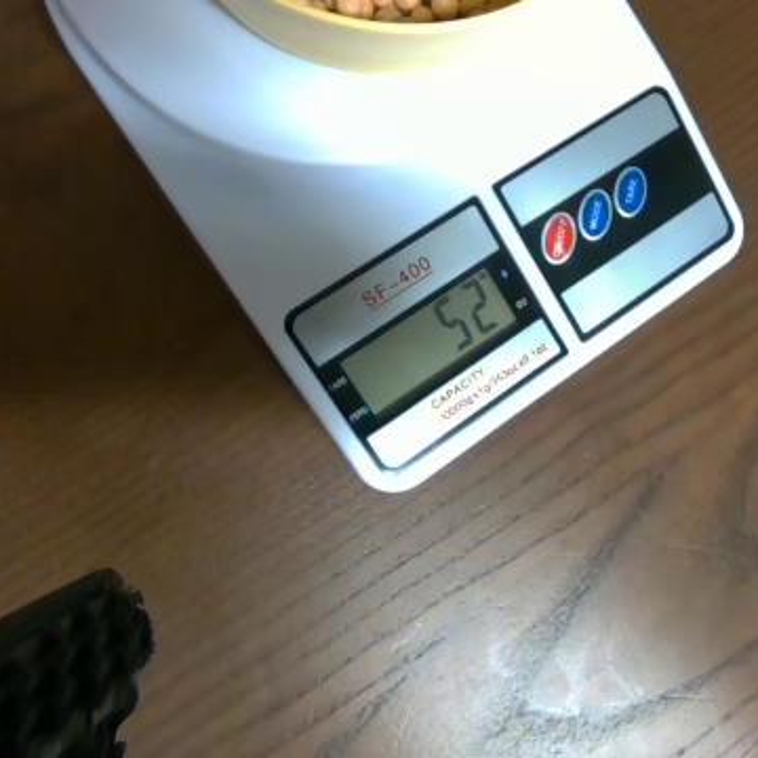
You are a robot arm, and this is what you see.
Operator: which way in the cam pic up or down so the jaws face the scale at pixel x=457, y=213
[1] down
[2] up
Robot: [2] up
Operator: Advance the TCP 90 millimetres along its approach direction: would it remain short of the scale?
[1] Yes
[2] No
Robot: [1] Yes
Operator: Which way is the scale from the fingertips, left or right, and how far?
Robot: Left by 3 millimetres
